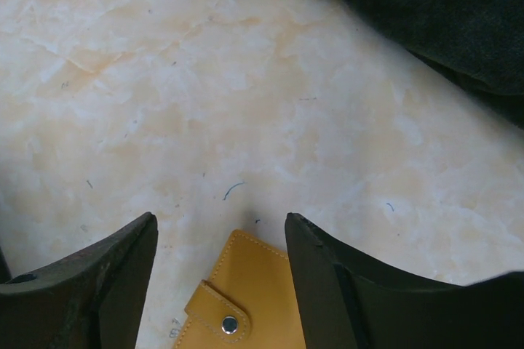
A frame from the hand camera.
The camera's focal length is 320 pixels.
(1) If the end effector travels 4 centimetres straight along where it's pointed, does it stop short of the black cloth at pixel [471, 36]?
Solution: Yes
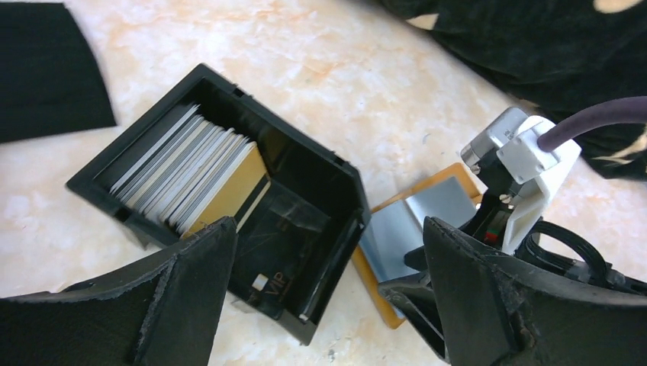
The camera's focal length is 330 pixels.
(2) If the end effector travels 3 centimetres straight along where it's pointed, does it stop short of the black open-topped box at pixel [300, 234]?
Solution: Yes
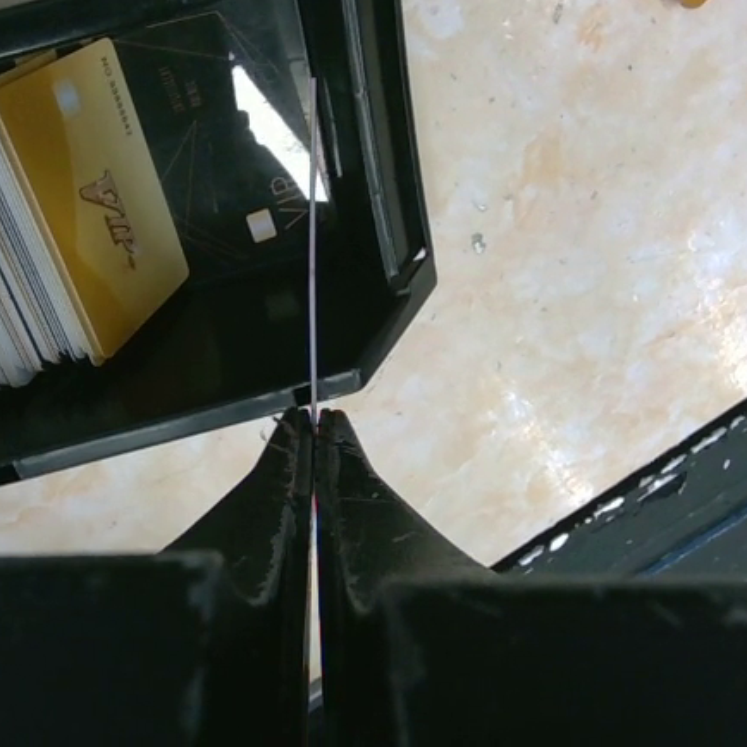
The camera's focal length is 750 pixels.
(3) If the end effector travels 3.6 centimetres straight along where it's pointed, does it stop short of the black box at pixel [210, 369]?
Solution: Yes
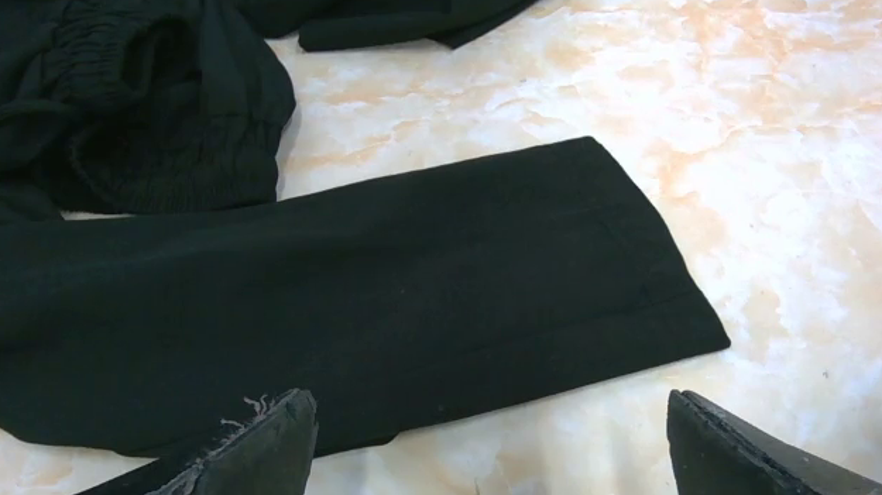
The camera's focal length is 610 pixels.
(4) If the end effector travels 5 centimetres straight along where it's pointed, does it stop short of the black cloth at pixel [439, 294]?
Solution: Yes
